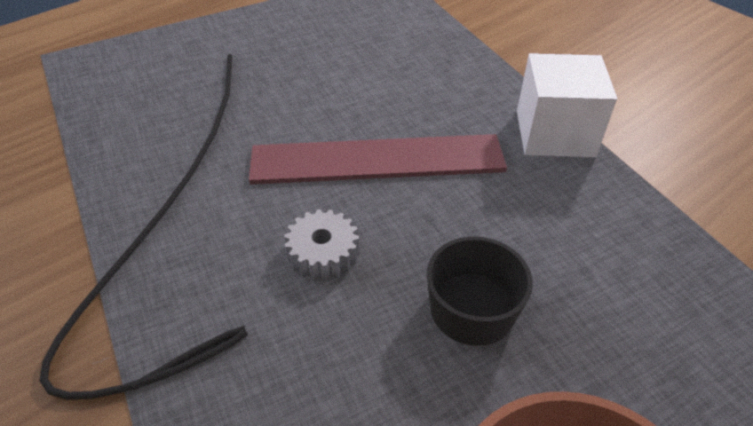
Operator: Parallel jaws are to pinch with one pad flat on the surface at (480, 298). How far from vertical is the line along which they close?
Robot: About 0°.
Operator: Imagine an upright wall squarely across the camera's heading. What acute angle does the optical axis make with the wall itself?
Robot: About 43°.
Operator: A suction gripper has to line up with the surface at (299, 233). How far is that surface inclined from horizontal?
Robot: About 0°.
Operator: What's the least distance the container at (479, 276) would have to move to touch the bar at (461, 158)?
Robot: About 7 cm.
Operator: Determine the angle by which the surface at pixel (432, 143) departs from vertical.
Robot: About 90°.
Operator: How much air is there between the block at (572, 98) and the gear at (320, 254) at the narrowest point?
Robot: About 12 cm.
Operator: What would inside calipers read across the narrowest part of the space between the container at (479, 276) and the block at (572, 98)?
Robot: About 10 cm.
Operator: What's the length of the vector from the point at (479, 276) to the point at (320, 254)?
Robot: About 8 cm.
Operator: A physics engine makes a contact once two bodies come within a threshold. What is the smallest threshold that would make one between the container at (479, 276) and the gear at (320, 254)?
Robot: About 4 cm.
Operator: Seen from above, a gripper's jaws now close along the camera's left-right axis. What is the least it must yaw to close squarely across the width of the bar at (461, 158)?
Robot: About 86°.
